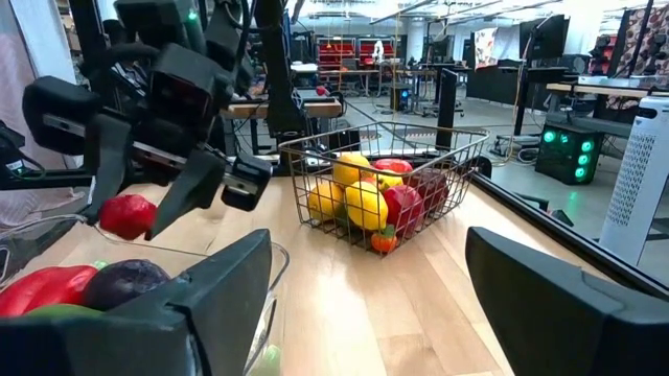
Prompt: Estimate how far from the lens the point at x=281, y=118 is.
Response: About 67.8cm from the camera.

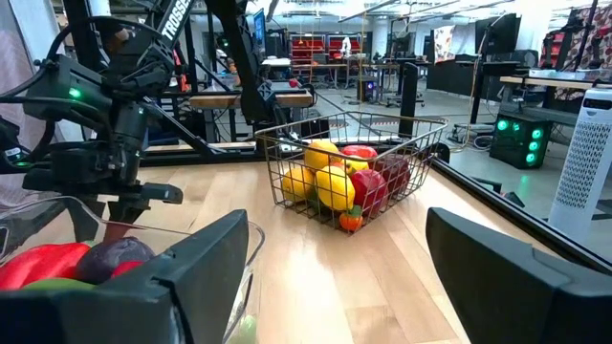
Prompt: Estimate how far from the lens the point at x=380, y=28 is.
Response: About 463.4cm from the camera.

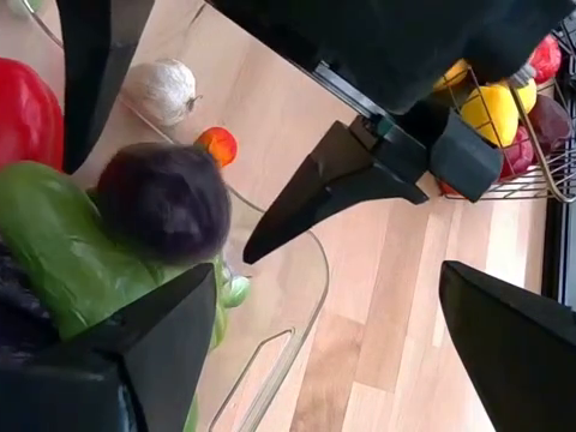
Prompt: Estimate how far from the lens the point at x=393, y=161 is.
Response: About 14.3cm from the camera.

